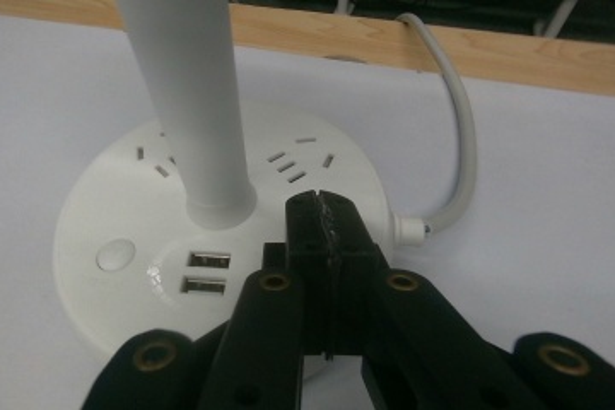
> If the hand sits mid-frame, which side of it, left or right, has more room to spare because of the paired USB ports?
right
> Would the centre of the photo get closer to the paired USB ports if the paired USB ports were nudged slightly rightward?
yes
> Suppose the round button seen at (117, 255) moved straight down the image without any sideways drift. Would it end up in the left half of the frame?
yes
